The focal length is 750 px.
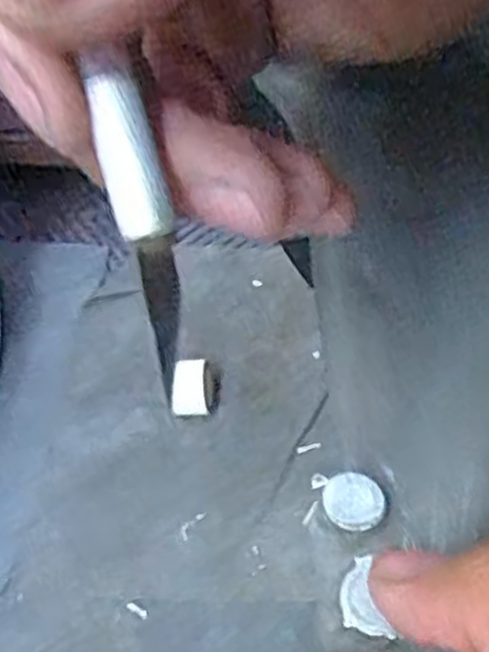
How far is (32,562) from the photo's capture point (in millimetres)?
682

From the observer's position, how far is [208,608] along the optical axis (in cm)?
63.0

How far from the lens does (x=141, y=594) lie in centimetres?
64.7

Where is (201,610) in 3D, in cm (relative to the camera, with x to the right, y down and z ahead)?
(-3.9, 24.8, 63.1)

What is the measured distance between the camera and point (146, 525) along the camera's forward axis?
0.686 metres

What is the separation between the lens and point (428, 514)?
132 millimetres

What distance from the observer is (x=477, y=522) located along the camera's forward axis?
4.95 inches

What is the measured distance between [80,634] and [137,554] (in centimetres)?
8.4

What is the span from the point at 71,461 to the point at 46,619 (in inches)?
5.95

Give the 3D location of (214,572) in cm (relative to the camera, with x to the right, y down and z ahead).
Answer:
(-2.8, 21.9, 65.0)

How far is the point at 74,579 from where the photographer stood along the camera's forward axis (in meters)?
0.666

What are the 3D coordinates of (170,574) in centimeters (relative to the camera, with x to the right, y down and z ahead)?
(-6.8, 22.2, 65.5)

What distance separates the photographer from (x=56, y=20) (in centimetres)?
10.0

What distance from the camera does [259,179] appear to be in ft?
0.381
